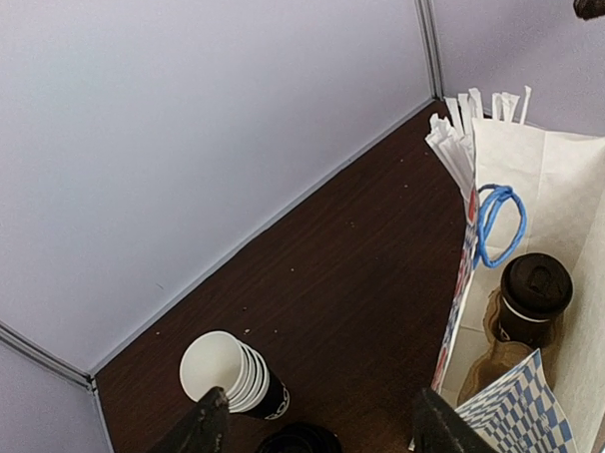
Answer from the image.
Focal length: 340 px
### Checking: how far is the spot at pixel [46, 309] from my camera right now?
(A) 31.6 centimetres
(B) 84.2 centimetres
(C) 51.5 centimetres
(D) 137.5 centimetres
C

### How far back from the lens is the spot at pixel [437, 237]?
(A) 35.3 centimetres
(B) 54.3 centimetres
B

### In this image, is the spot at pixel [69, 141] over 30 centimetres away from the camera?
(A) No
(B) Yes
B

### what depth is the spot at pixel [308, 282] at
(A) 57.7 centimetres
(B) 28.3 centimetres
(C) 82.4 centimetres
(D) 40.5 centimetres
A

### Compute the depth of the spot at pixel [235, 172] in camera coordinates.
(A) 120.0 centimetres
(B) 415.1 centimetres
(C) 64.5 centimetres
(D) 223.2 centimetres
C

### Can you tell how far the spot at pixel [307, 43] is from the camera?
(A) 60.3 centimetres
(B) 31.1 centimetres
A

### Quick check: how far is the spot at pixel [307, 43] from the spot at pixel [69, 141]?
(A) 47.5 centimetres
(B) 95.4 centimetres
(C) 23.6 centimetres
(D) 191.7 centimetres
A

